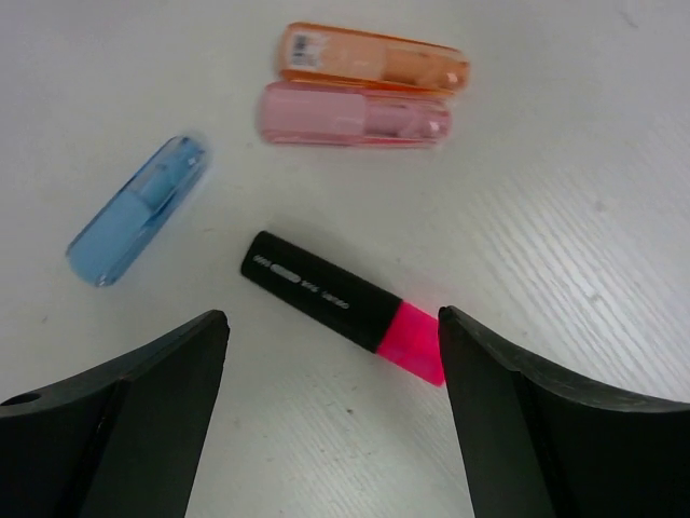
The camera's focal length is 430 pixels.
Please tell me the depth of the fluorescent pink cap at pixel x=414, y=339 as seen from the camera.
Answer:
It's 18.4 centimeters away.
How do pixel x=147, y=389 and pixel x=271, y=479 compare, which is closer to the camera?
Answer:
Pixel x=147, y=389, by the look of it.
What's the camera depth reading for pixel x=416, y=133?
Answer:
The camera is 18.9 centimeters from pixel x=416, y=133.
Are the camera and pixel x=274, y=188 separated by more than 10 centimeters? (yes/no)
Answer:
Yes.
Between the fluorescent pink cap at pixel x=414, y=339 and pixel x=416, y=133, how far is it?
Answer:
It's about 9.1 centimeters.
